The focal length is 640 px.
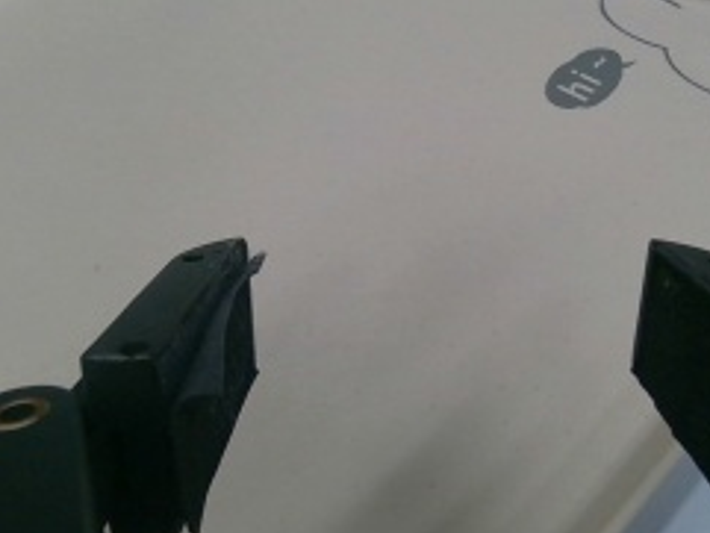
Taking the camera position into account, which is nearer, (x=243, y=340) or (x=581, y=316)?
(x=243, y=340)

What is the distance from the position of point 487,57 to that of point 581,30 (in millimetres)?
34

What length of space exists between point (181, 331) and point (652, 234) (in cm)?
13.6

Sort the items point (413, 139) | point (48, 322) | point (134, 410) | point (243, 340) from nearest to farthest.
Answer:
point (134, 410) → point (243, 340) → point (48, 322) → point (413, 139)

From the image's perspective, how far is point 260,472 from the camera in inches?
5.59

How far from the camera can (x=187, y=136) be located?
193 mm

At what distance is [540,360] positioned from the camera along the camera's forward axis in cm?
15.1

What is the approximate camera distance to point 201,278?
0.287 feet

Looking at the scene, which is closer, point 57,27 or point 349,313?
point 349,313

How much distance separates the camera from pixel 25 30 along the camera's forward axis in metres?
0.221

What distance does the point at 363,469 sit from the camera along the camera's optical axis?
0.463ft

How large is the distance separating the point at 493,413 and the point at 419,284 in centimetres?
3.7

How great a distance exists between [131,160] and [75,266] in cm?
3.6

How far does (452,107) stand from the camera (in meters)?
0.192

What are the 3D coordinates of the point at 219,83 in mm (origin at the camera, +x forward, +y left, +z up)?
(203, 43, 58)

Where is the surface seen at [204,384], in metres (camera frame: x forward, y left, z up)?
(0.077, 0.018, -0.014)

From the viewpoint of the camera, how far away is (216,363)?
8.1 cm

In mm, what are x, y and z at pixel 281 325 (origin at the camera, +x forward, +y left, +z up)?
(160, 18, -15)

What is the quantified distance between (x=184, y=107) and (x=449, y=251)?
0.095 m

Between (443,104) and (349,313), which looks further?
(443,104)

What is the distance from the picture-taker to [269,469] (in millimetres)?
142

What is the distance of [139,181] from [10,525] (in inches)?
5.62

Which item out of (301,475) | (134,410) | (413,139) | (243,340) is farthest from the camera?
(413,139)
